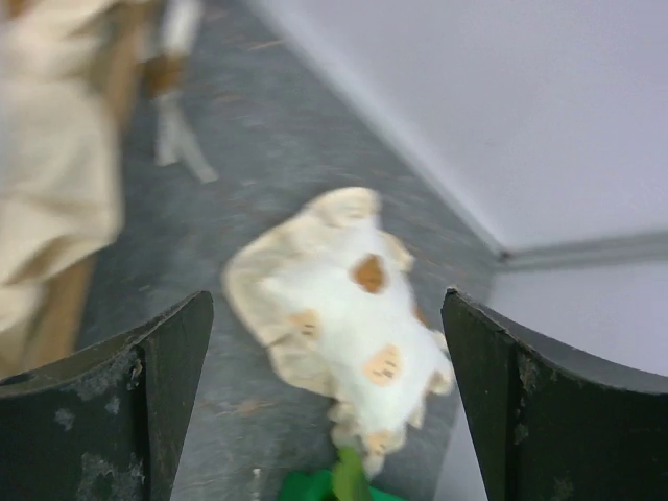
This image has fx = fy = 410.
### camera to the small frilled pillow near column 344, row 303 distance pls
35.9 cm

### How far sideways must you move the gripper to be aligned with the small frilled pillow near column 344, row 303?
right: 1.5 cm

